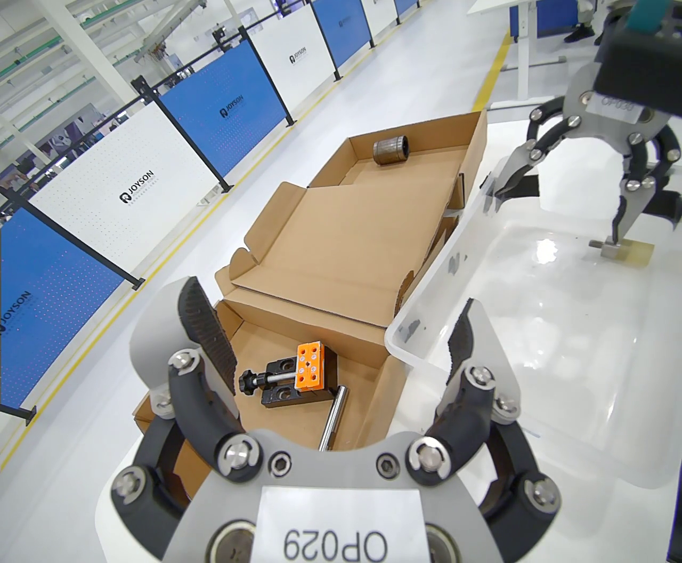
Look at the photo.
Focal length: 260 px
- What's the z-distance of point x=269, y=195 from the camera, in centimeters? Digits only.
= 243.2
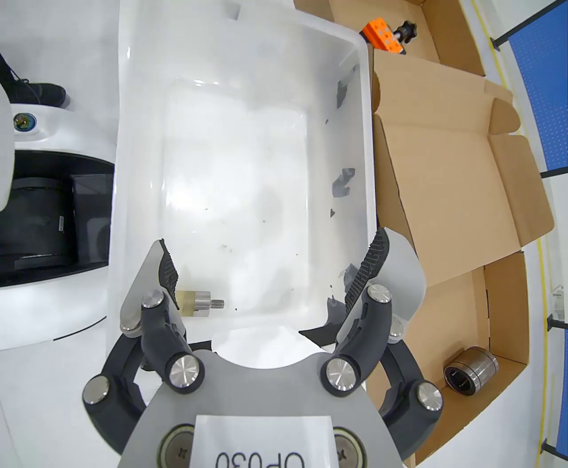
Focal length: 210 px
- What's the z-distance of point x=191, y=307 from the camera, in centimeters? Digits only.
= 21.5
